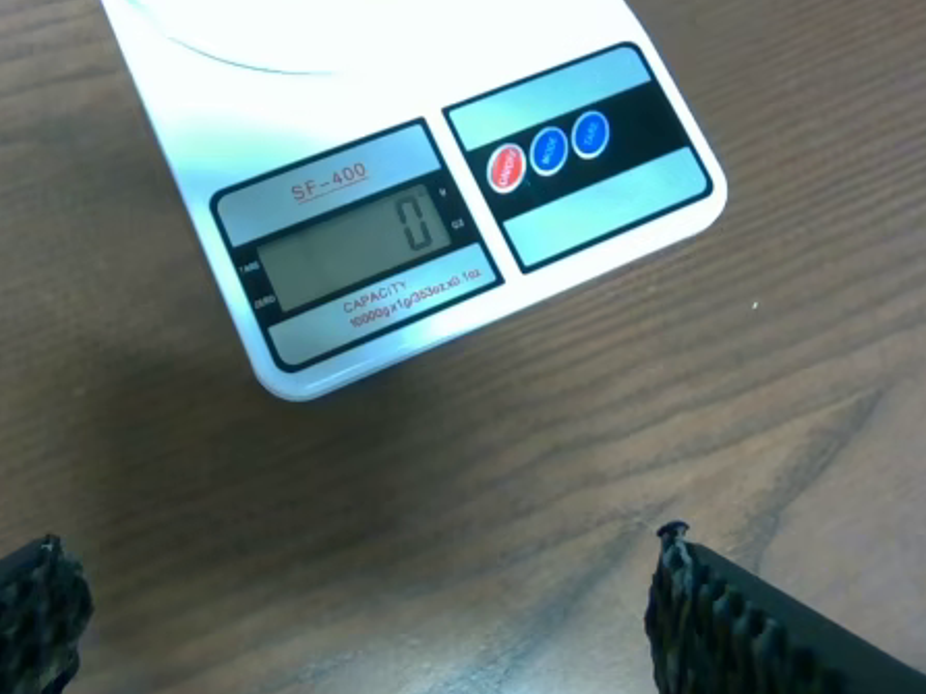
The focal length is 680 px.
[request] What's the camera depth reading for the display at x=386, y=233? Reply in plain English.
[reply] 191 mm from the camera.
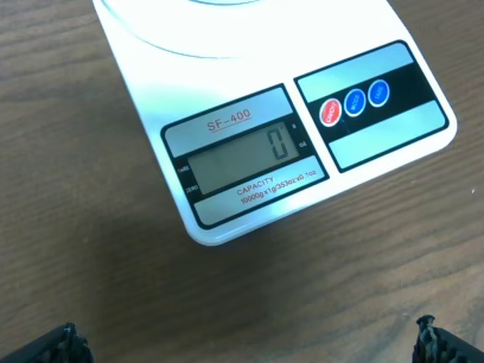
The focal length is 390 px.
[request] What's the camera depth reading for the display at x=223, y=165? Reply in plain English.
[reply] 187 mm from the camera.
